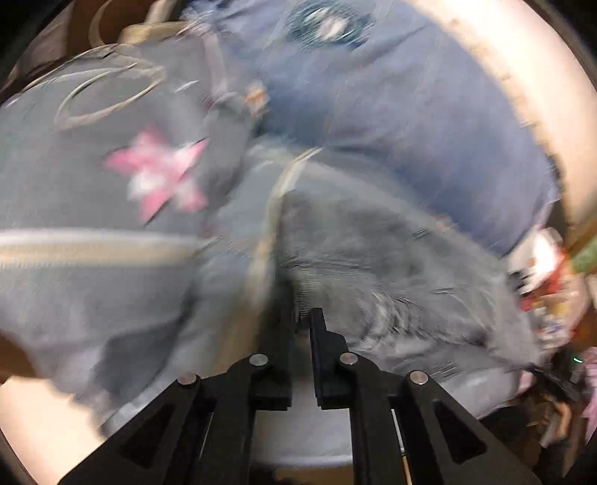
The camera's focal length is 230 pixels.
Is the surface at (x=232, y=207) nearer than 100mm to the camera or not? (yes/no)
no
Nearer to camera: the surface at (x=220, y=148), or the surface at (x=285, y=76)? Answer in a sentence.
Of the surface at (x=220, y=148) and the surface at (x=285, y=76), the lower depth value goes to the surface at (x=220, y=148).
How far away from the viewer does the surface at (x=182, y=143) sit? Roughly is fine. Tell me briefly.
From the lens, the surface at (x=182, y=143) is about 168mm away.
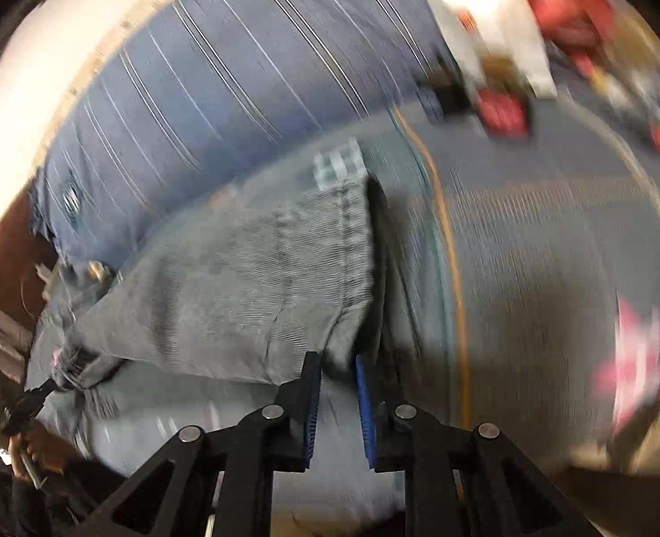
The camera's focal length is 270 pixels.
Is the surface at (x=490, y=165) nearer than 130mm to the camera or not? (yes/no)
no
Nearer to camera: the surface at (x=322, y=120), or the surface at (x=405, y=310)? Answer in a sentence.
Of the surface at (x=322, y=120) and the surface at (x=405, y=310), the lower depth value goes to the surface at (x=405, y=310).
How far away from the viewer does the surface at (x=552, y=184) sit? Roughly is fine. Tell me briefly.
From the lens, the surface at (x=552, y=184) is about 196mm away.
